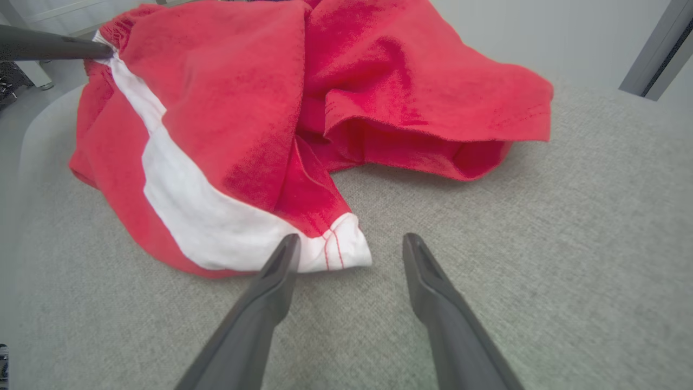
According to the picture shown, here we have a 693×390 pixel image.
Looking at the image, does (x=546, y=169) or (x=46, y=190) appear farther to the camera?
(x=46, y=190)

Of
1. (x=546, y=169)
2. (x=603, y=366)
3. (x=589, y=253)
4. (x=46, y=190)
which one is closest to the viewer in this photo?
(x=603, y=366)

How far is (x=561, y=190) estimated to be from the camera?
0.453ft

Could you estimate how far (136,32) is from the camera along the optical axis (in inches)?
7.21

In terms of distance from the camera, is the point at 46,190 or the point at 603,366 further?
the point at 46,190

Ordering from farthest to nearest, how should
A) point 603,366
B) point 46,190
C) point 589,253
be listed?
point 46,190 > point 589,253 > point 603,366

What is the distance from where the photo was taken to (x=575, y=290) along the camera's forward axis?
0.339 ft

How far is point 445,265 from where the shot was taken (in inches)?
4.59

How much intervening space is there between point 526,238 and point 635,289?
0.04m

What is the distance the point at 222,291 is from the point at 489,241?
127 millimetres

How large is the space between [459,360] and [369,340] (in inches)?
1.85

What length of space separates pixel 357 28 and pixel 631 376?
18.9 cm

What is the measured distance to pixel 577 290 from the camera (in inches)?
4.06

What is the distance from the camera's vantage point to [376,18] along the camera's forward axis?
144mm

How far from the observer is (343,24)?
5.63 inches

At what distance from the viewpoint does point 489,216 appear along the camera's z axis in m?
0.13

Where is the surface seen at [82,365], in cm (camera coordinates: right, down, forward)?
(-12.3, 7.0, 11.8)

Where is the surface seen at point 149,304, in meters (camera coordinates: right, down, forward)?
(-0.099, 0.044, 0.132)

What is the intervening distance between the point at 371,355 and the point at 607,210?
135 millimetres

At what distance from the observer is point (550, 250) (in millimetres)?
116

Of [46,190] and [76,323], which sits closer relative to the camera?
[76,323]

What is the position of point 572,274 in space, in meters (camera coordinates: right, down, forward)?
(0.094, 0.024, 0.108)

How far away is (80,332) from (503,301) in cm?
20.0
